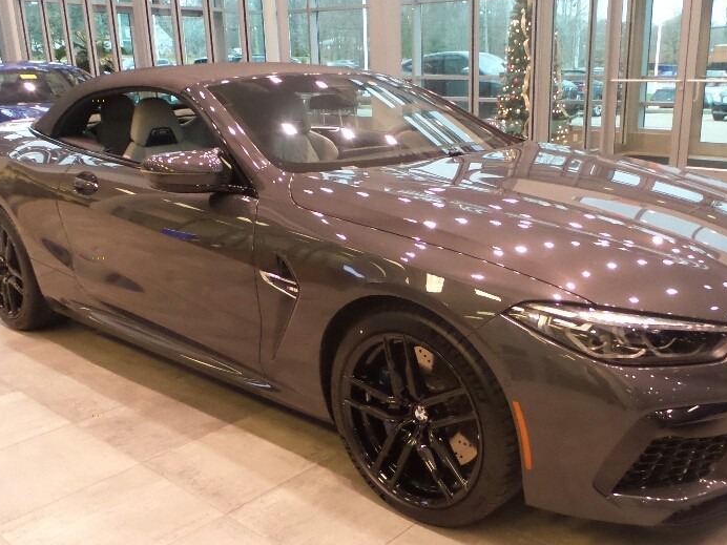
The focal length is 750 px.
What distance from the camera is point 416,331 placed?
6.24 feet

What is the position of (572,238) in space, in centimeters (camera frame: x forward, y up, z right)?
(183, 8, 52)

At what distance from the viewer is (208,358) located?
2.63m

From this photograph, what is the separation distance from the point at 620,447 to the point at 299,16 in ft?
46.4

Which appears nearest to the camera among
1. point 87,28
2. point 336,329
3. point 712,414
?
point 712,414

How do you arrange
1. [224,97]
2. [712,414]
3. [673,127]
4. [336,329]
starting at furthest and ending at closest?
[673,127], [224,97], [336,329], [712,414]

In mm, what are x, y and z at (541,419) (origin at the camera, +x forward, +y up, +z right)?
(1697, -342, 413)

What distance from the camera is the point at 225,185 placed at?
2.37 meters

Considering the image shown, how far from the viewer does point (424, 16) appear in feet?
29.6

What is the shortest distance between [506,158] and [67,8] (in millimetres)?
12467

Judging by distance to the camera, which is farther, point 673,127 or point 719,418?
point 673,127

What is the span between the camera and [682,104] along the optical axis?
8417 millimetres

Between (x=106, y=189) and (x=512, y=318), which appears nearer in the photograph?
(x=512, y=318)

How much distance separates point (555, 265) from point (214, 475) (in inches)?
52.6

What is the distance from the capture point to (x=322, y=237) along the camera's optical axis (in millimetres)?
2118

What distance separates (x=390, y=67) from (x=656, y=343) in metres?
6.08

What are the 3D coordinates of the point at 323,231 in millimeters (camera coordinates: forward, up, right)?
(2124, 115, -112)

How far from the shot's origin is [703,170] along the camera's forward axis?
810 centimetres

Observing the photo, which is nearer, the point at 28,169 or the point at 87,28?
the point at 28,169

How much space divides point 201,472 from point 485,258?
1.25 metres

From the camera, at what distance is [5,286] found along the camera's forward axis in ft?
12.5

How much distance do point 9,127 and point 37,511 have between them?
2.27 metres

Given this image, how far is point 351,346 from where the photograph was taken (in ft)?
6.89
